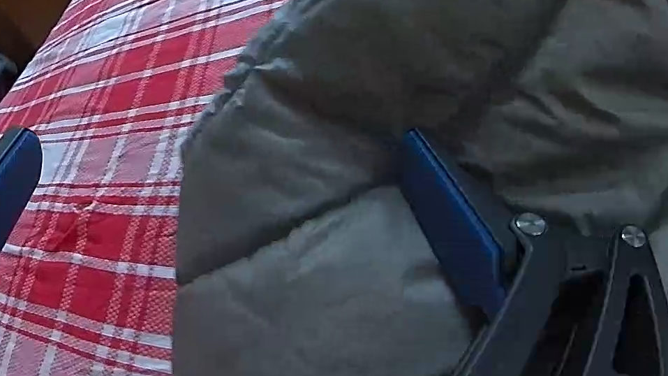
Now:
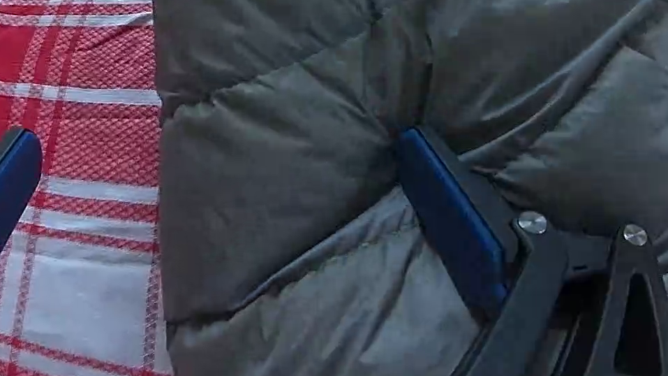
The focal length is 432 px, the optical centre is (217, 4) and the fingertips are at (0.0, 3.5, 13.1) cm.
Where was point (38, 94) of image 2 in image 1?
[133, 271]
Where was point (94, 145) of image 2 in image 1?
[172, 309]
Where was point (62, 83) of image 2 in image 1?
[151, 262]
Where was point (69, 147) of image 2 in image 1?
[156, 311]
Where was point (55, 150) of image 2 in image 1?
[146, 313]
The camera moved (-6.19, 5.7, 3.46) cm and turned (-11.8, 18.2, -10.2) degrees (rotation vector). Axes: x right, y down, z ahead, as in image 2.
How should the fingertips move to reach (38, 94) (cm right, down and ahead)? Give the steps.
Match in image 1: (133, 271)
Lens distortion: too large to triangulate
Estimated depth ≈ 18.1 cm
Right of the camera ≈ -8.1 cm
Down from the camera ≈ 4.1 cm
From the fingertips = (right, down, depth) - fingertips = (-8.1, 4.1, 18.1) - (0.0, 3.5, 13.1) = (-8.1, 0.6, 5.0) cm
Is that point where the fingertips would close? no
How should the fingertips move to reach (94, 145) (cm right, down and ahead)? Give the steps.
Match in image 1: (172, 309)
Lens distortion: too large to triangulate
Estimated depth ≈ 16.1 cm
Right of the camera ≈ -4.9 cm
Down from the camera ≈ 5.6 cm
From the fingertips = (right, down, depth) - fingertips = (-4.9, 5.6, 16.1) - (0.0, 3.5, 13.1) = (-4.9, 2.1, 3.0) cm
Is that point where the fingertips would close? no
